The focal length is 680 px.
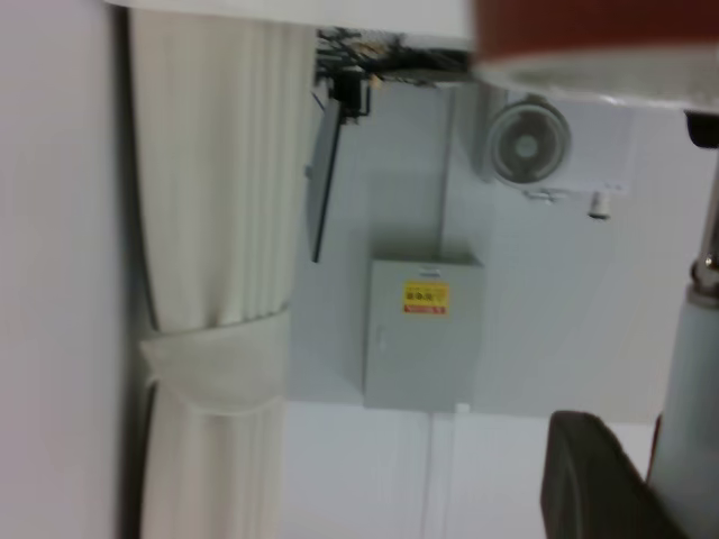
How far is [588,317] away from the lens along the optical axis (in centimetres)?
314.2

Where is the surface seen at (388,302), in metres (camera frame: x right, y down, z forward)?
(0.157, 0.124, 3.094)

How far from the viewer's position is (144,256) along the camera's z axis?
699 millimetres

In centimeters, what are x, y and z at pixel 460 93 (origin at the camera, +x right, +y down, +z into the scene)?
(45.5, -77.8, 293.4)

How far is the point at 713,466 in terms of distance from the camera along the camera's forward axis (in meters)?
0.107

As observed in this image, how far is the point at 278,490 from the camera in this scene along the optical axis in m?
0.814

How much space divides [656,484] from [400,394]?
10.238 ft

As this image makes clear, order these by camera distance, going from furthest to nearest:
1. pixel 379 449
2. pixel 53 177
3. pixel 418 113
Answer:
pixel 379 449 → pixel 418 113 → pixel 53 177

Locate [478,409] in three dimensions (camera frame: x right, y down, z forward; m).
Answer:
(0.589, 0.635, 3.242)

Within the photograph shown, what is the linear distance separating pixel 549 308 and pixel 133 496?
2.620 meters

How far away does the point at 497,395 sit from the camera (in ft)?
10.589

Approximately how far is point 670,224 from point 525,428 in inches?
44.85

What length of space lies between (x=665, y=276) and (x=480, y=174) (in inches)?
37.79

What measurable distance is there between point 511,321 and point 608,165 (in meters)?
0.806

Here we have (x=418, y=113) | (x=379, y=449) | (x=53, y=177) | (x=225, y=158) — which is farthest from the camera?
(x=379, y=449)

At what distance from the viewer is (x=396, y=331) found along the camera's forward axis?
312.4 centimetres

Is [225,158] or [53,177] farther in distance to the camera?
[225,158]

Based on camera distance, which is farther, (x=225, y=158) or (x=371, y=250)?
(x=371, y=250)

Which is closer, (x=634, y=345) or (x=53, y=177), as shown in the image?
(x=53, y=177)

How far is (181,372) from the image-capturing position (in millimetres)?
731

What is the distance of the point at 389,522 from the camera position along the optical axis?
336.4cm

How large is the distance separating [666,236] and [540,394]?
2.982 feet

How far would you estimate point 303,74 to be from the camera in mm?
714
